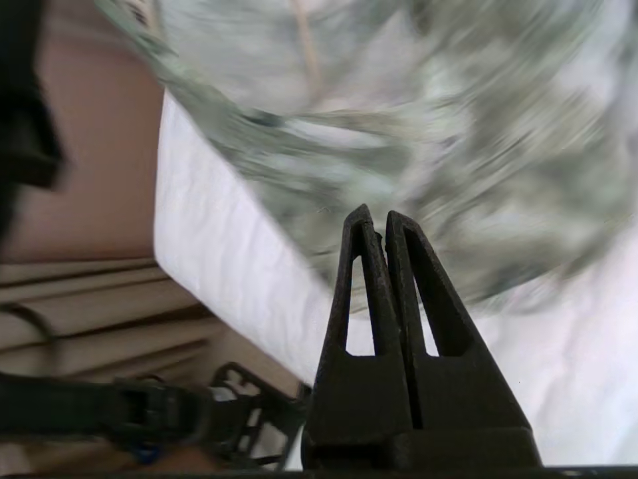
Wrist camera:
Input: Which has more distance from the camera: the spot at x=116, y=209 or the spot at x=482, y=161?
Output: spot at x=116, y=209
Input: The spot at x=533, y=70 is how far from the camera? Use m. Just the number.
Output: 0.34
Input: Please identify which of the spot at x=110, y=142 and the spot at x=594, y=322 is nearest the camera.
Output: spot at x=594, y=322
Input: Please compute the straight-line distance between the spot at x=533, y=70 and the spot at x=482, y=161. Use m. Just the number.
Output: 0.08
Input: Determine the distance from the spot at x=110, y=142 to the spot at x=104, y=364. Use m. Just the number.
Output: 0.81
